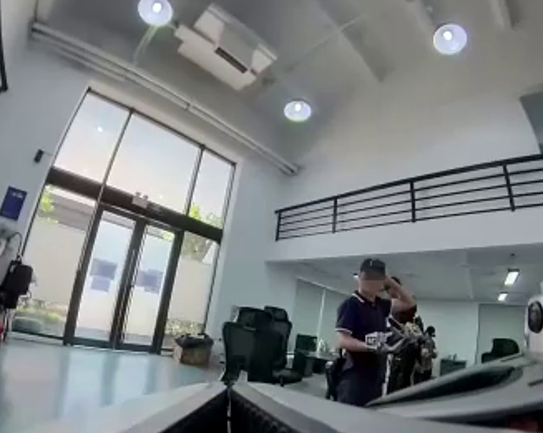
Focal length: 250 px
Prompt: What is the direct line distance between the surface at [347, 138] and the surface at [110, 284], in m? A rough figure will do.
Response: My estimate is 5.49 m.

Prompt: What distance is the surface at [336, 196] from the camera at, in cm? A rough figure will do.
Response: Estimated at 512 cm.

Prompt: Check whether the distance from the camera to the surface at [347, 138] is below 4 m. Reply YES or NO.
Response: NO.

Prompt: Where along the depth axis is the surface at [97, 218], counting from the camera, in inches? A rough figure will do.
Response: It's roughly 139 in from the lens.

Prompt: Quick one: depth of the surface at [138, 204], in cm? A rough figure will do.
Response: About 410 cm.

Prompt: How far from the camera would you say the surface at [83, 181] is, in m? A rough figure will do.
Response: Looks like 3.46 m.

